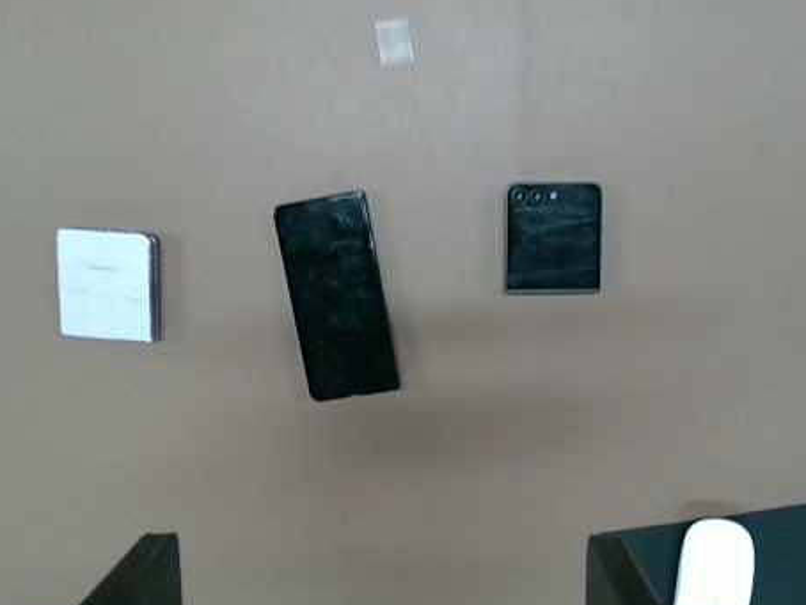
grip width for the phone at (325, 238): 7.2 cm
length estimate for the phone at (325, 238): 15.5 cm
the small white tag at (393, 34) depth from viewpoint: 49.7 cm
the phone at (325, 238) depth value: 52.1 cm
